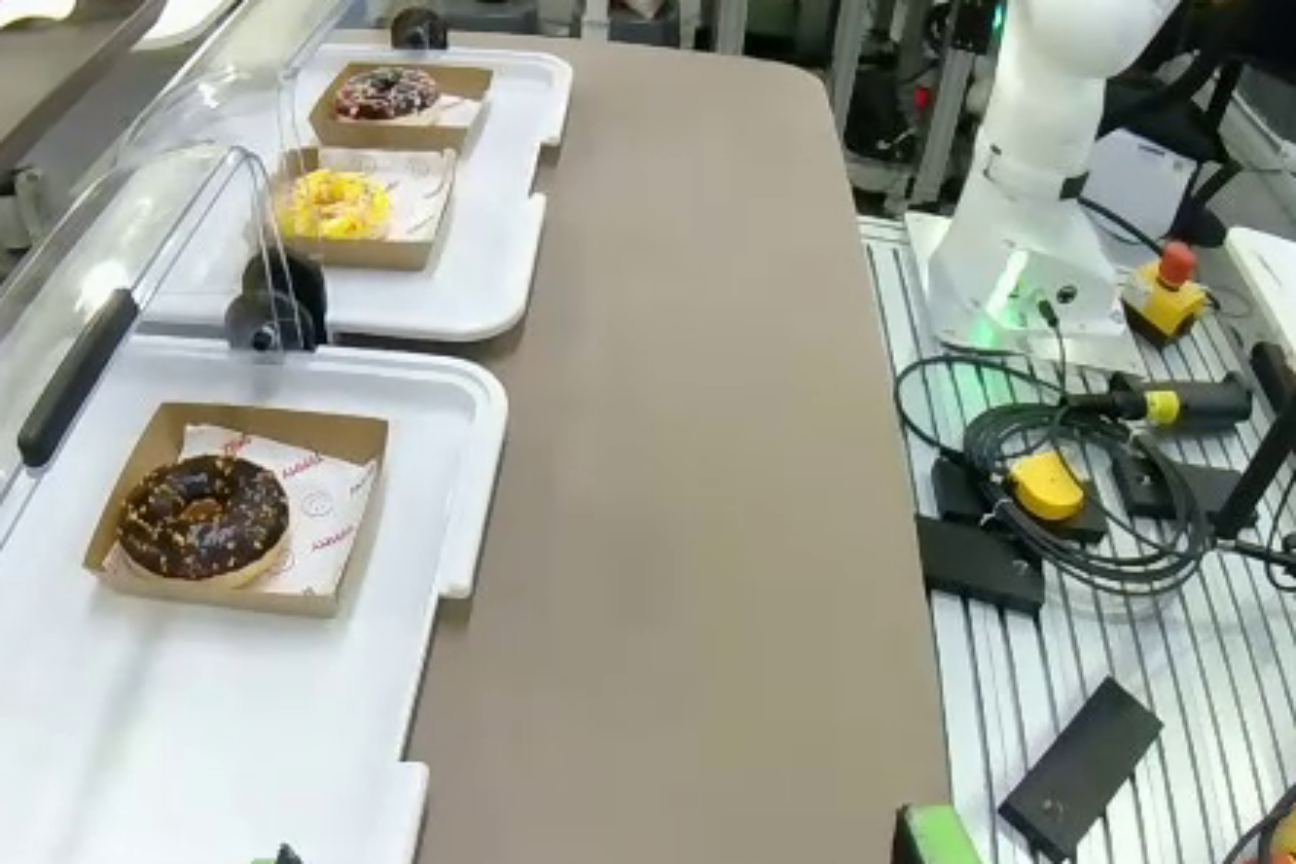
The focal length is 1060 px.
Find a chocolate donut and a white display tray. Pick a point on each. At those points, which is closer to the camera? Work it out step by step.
Chocolate donut: at (208, 518), depth ≈ 54.4 cm
White display tray: at (91, 751), depth ≈ 48.7 cm
Depths: 48.7 < 54.4
Closer: white display tray
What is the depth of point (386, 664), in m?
0.524
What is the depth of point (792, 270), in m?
0.764
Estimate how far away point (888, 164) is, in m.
2.438
